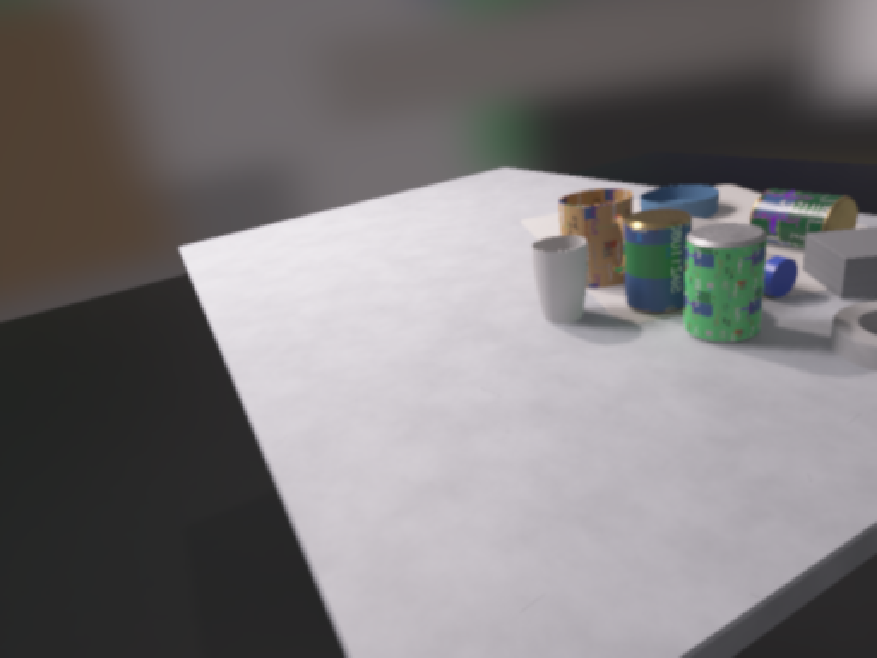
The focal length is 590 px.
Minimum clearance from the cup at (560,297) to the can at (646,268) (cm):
4.6 cm
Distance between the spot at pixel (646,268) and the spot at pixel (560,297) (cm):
10.2 cm
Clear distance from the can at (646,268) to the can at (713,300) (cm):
2.6 cm
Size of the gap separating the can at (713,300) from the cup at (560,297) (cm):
11.1 cm
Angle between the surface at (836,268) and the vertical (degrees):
1°
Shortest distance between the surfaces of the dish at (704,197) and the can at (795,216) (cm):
13.9 cm
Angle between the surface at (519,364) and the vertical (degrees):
90°
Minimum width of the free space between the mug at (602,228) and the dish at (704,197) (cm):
22.2 cm
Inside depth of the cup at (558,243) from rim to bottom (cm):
8.7 cm
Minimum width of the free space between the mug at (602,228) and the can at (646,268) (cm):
0.7 cm
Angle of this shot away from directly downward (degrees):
66°
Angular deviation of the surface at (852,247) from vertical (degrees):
90°
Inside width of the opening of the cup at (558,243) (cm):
6.2 cm
